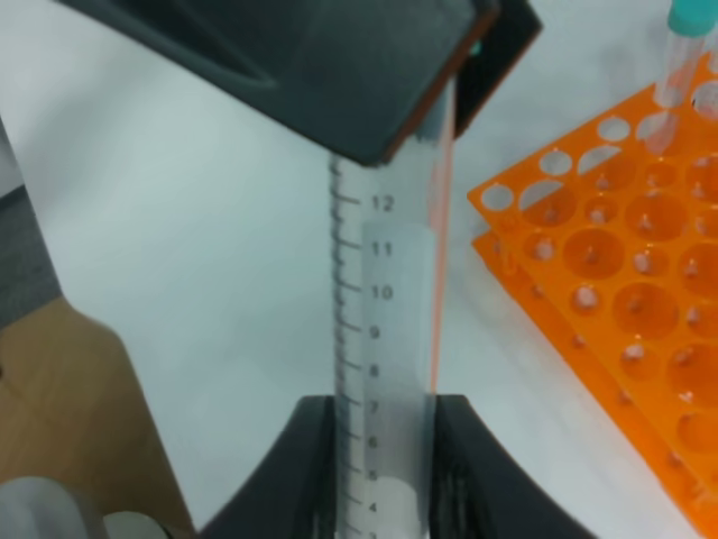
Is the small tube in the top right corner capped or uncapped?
Capped
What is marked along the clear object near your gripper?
Numbers and short lines
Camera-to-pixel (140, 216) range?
The estimated depth of pixel (140, 216) from the camera is 43.9 cm.
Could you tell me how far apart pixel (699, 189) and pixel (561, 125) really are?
The estimated distance from pixel (561, 125) to pixel (699, 189) is 9.3 cm.
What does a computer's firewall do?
Filters network traffic
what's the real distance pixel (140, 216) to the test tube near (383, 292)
Between pixel (140, 216) and the test tube near (383, 292), the distance is 36.8 cm.
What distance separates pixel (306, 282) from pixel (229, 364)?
The distance of pixel (306, 282) from pixel (229, 364) is about 6.4 cm.
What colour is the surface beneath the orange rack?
White
